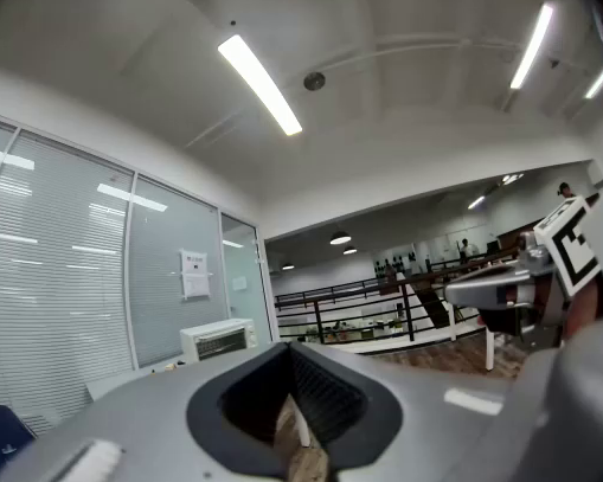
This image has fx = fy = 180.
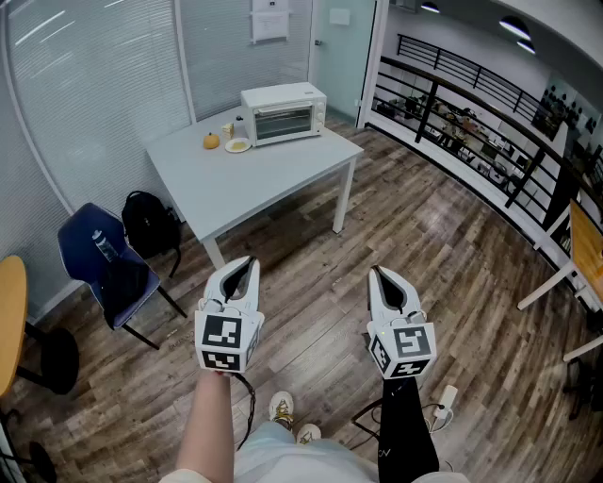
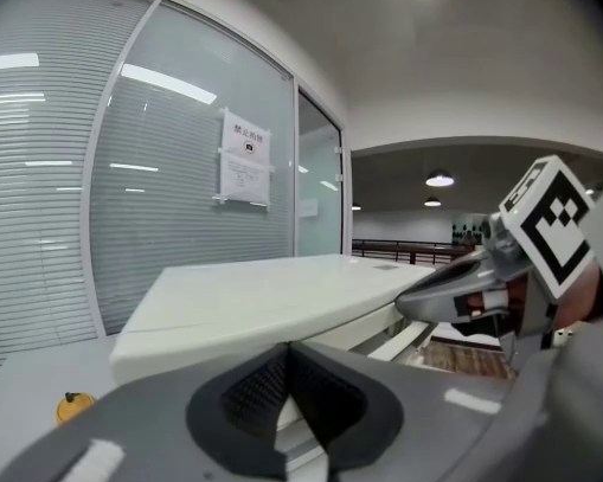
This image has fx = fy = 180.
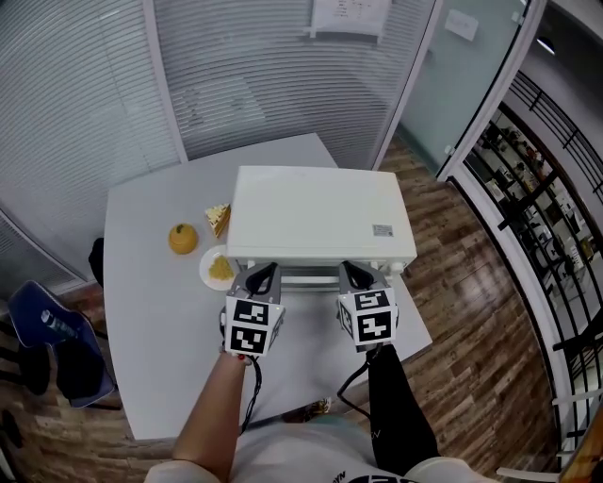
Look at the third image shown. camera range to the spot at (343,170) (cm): 193
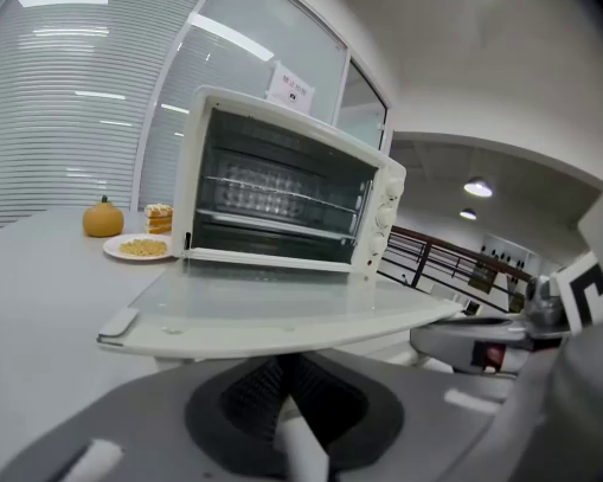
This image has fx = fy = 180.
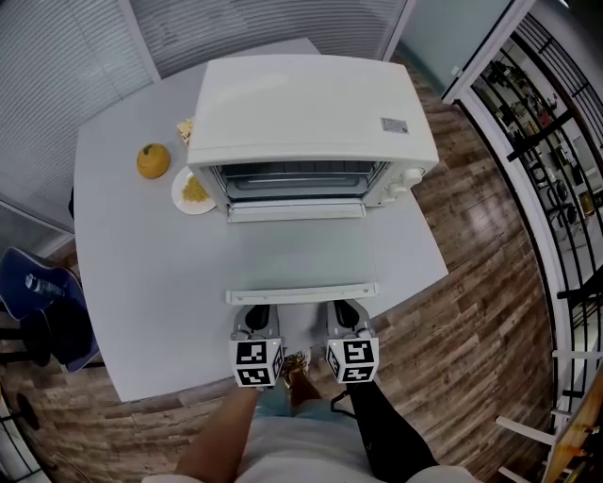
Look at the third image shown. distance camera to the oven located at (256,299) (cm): 13
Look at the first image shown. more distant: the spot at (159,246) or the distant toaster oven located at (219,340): spot at (159,246)
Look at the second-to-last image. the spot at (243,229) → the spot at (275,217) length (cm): 6
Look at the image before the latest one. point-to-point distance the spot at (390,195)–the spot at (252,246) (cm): 29
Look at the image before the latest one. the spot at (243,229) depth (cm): 29
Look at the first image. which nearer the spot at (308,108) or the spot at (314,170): spot at (308,108)
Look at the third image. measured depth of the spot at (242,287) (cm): 16
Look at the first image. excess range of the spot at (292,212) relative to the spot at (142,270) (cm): 192
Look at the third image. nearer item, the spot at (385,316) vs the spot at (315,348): spot at (315,348)
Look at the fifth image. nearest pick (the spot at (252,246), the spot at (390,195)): spot at (252,246)
